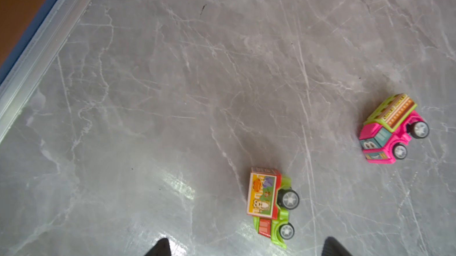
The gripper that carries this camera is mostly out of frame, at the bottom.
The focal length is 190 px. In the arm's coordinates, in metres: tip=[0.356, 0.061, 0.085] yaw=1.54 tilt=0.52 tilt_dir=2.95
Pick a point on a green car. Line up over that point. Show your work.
Green car: at (270, 205)
Going straight down, the gripper lands at: (239, 206)
Offset right in the picture ≈ 0.022 m
Offset up in the picture ≈ 0.008 m
Picture right, in the arm's axes = (cos(yaw), sin(yaw)) = (cos(1.54), sin(1.54)) = (0.031, 1.000)
Picture up, in the arm's axes = (-sin(yaw), cos(yaw)) = (-1.000, 0.031)
Move = offset right · picture right + offset up · picture up = 0.022 · (0.031, 1.000) + 0.008 · (-1.000, 0.031) = (-0.007, 0.022) m
Target = tip + move = (0.356, 0.061) + (-0.007, 0.022) = (0.349, 0.083) m
Distance to move = √((-0.007)² + 0.022²) = 0.023 m
Lined up to begin with (within 0.02 m)? 0.023 ≥ 0.02, so no
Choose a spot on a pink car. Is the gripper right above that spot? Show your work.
Pink car: at (389, 130)
Going straight down, the gripper lands at: (239, 206)
Offset right in the picture ≈ 0.115 m
Offset up in the picture ≈ 0.059 m
Picture right, in the arm's axes = (cos(yaw), sin(yaw)) = (cos(1.54), sin(1.54)) = (0.031, 1.000)
Picture up, in the arm's axes = (-sin(yaw), cos(yaw)) = (-1.000, 0.031)
Move = offset right · picture right + offset up · picture up = 0.115 · (0.031, 1.000) + 0.059 · (-1.000, 0.031) = (-0.055, 0.117) m
Target = tip + move = (0.356, 0.061) + (-0.055, 0.117) = (0.301, 0.178) m
Distance to move = √((-0.055)² + 0.117²) = 0.129 m
Lined up (within 0.02 m)? 0.129 ≥ 0.02, so no
